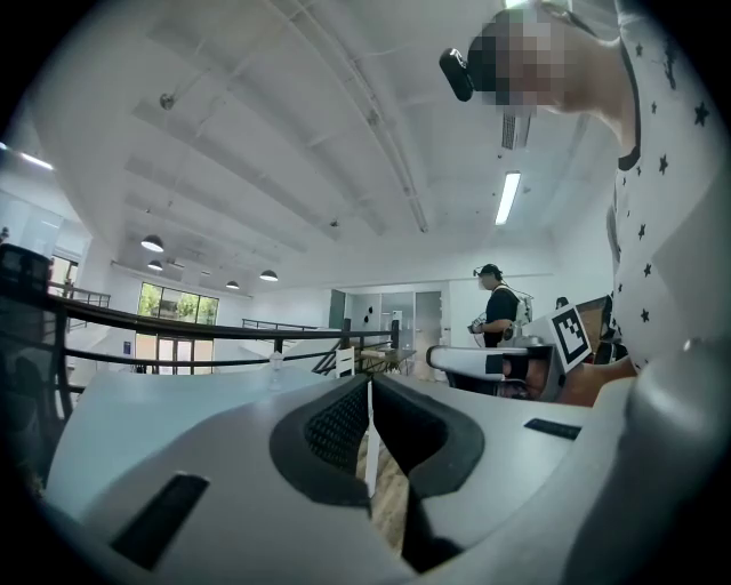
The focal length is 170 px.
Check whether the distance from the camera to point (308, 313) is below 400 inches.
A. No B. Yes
B
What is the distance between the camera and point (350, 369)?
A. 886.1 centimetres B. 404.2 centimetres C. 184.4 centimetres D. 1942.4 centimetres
C
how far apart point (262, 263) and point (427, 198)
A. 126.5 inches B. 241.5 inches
B
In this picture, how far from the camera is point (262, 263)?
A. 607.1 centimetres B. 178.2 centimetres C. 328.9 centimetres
A
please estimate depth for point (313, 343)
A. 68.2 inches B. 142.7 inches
B
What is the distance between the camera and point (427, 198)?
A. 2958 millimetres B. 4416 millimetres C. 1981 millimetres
A
